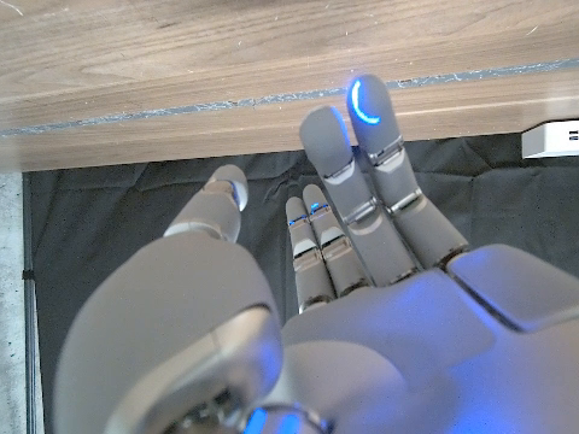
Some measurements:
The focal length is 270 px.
Order point <142, 170> and point <275, 65> by distance to the camera: which is closest?
=> point <275, 65>
Depth check: is point <183, 187> in front of point <45, 69> from the camera's point of view?
=> no
Give the depth of point <530, 78> relative to the camera.
=> approx. 257 millimetres
I need to know which is nearer the camera, point <338, 98> or point <472, 60>.
=> point <472, 60>
Please compute the straight-line distance between point <45, 69> and point <472, 60>.
=> approx. 372 millimetres
